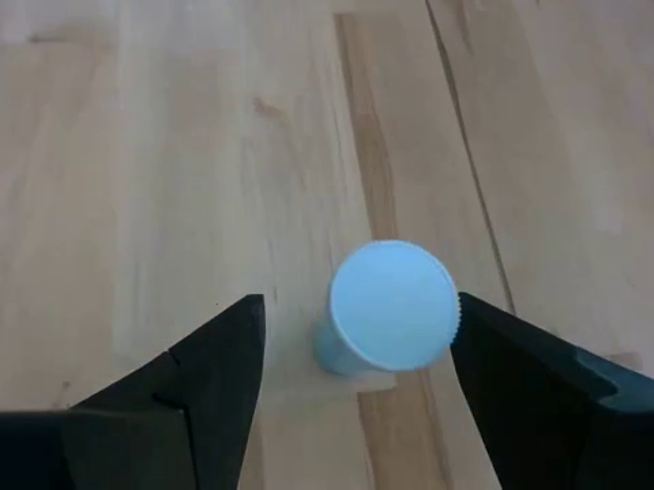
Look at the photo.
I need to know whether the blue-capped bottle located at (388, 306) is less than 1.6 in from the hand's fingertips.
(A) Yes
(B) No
A
